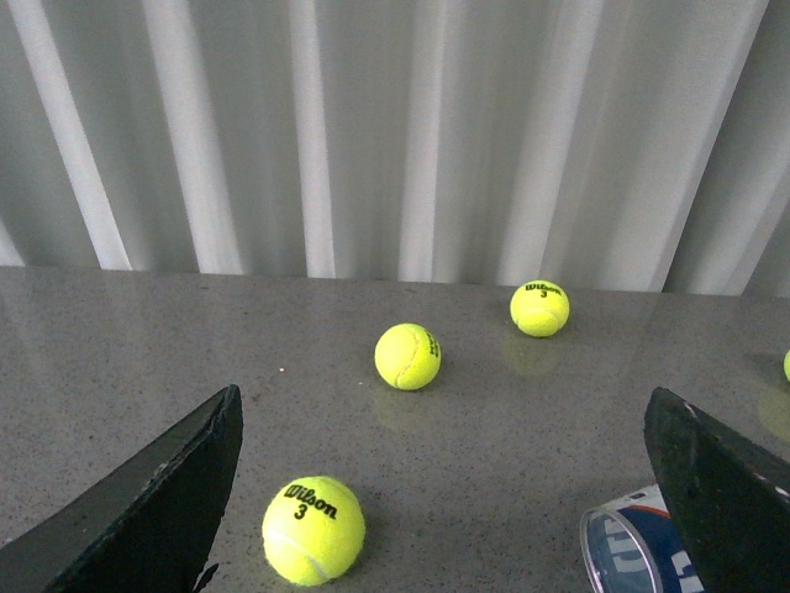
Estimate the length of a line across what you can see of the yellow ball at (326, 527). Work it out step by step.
Real size: about 6.5 cm
Endpoints: (263, 540), (363, 520)
Apparent size = sqrt((363 - 263)^2 + (540 - 520)^2) = 102 px
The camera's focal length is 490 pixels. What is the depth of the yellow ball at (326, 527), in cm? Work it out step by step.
Distance from the camera = focal length * real size / apparent size = 490 * 6.5 / 102 = 31.2 cm
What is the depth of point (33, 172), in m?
0.657
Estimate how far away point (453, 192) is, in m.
0.643
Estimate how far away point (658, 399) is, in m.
0.097
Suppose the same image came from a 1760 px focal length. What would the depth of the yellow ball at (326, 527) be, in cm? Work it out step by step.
Distance from the camera = focal length * real size / apparent size = 1760 * 6.5 / 102 = 112.2 cm
